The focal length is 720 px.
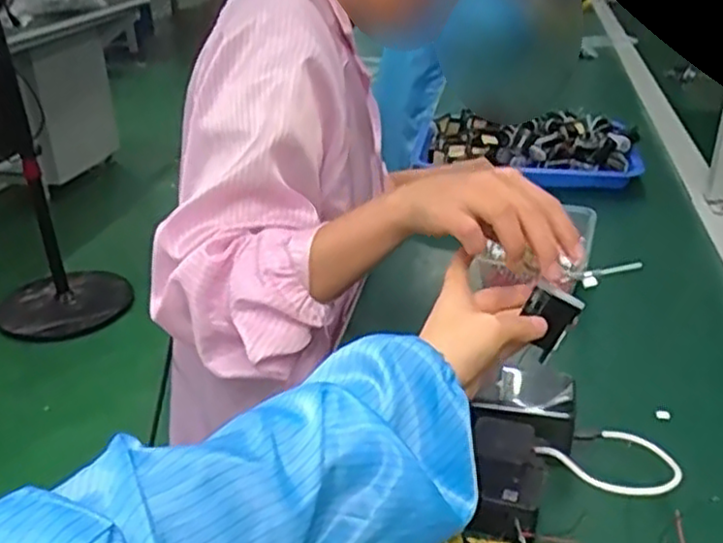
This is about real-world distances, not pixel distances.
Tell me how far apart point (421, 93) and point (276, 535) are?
2054mm

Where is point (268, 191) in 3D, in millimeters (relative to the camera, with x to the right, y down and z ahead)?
(-81, -70, 627)

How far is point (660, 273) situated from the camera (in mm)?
845

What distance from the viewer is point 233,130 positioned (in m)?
0.625

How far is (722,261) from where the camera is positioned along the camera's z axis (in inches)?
33.23

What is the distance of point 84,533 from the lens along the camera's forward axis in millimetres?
248

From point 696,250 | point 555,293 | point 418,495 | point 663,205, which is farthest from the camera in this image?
point 663,205

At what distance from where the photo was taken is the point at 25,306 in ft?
8.072

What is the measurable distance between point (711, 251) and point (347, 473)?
681 millimetres

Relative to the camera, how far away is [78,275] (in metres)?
2.699

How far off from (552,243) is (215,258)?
0.279m

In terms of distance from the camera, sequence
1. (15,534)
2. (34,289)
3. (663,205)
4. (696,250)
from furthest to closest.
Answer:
1. (34,289)
2. (663,205)
3. (696,250)
4. (15,534)

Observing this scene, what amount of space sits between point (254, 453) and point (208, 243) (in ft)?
1.040

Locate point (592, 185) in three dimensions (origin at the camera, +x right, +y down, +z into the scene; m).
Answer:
(0.337, -0.125, 1.048)

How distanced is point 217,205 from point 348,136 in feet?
0.471

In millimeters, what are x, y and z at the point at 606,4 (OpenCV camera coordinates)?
(883, -964, 2593)

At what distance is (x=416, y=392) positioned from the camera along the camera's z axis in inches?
15.91

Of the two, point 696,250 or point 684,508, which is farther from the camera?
point 696,250

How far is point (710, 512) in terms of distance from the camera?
0.496 m

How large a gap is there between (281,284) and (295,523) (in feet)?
0.908

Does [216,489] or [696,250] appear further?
[696,250]

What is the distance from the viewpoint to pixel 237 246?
604mm

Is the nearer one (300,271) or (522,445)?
(522,445)
